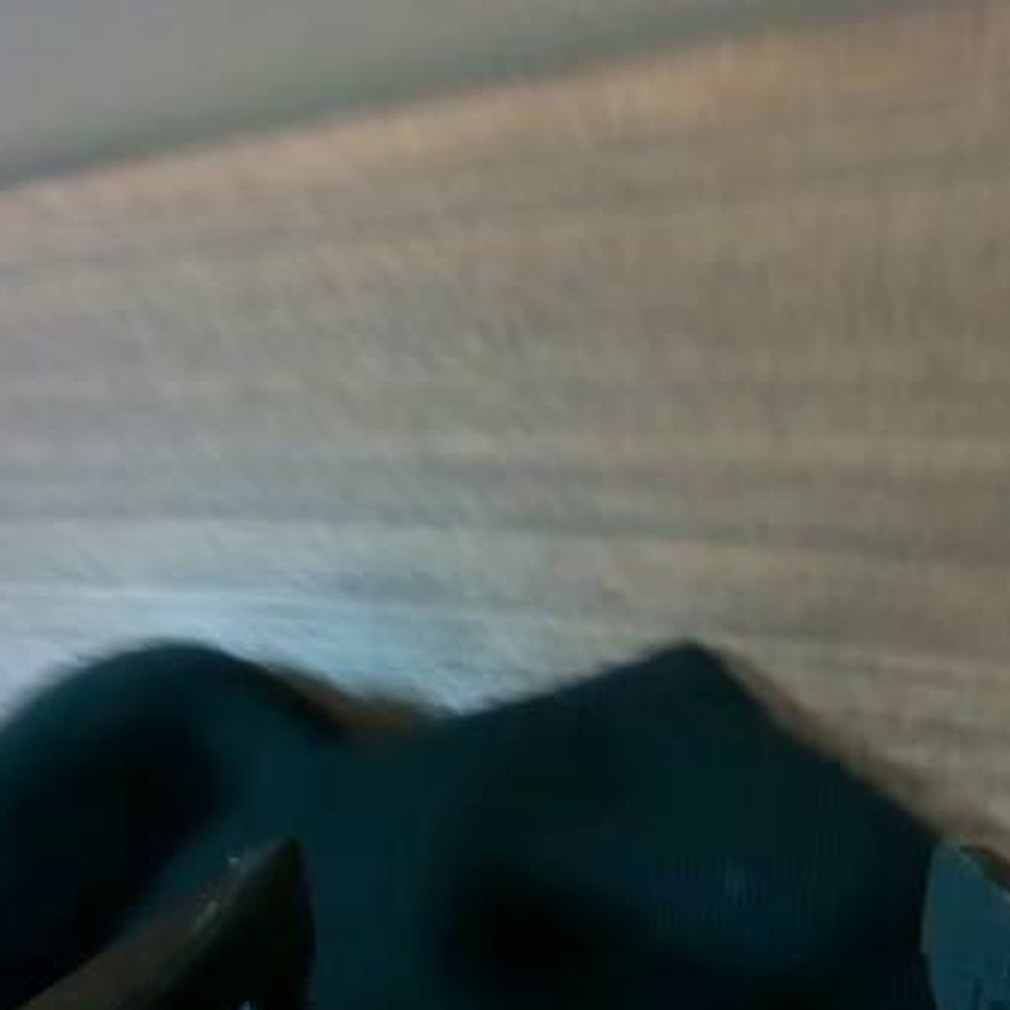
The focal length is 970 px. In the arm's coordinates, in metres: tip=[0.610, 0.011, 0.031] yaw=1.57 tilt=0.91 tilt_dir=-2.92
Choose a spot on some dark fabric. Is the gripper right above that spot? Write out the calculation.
Dark fabric: pixel (621, 889)
Going straight down, the gripper lands at: (702, 912)
Offset right in the picture ≈ -0.011 m
Offset up in the picture ≈ 0.003 m
Picture right, in the arm's axes = (cos(yaw), sin(yaw)) = (cos(1.57), sin(1.57)) = (0.001, 1.000)
Picture up, in the arm's axes = (-sin(yaw), cos(yaw)) = (-1.000, 0.001)
Move = offset right * picture right + offset up * picture up = -0.011 * (0.001, 1.000) + 0.003 * (-1.000, 0.001) = (-0.003, -0.011) m
Goal = tip + move = (0.610, 0.011) + (-0.003, -0.011) = (0.607, 0.000) m
Distance to move = sqrt((-0.003)^2 + (-0.011)^2) = 0.011 m
Lined up (within 0.02 m)? 0.011 < 0.02, so yes
